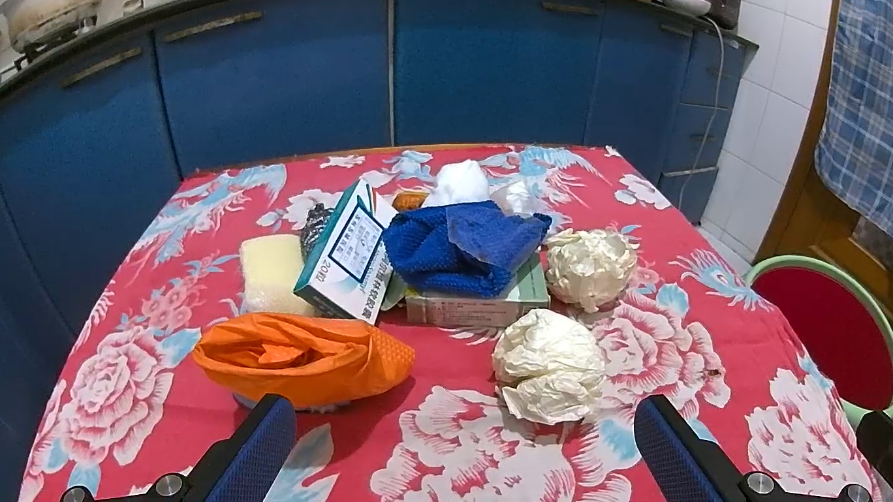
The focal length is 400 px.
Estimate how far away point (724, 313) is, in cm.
26.1
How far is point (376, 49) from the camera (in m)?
0.565
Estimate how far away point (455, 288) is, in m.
0.224
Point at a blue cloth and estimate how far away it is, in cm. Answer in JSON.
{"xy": [468, 250], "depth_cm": 21.5}
